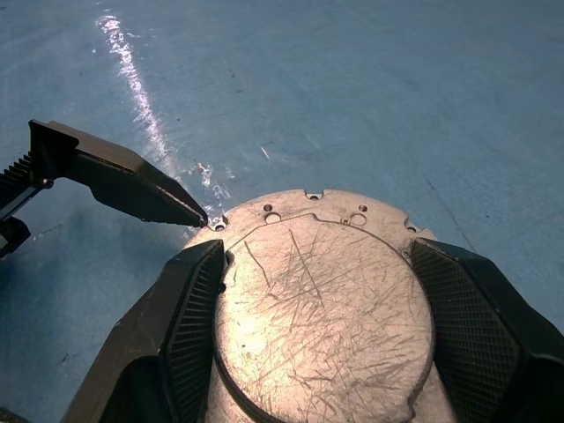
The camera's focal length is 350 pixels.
Query: closer one? the spot at pixel (x=377, y=180) / the spot at pixel (x=241, y=248)
Result: The nearer one is the spot at pixel (x=241, y=248).
Query: For this image, determine the depth of the scratched round grey lid at (x=321, y=300). (Unit: inches)
Result: Looks like 3.5 in.
Query: From where the camera stands, is the spot at pixel (x=473, y=338) or the spot at pixel (x=263, y=203) closer?
Result: That's the spot at pixel (x=473, y=338).
Query: Give the range difference of the spot at pixel (x=550, y=83) relative to the spot at pixel (x=95, y=233). (Unit: inches)
Result: It's 1.9 in farther away.
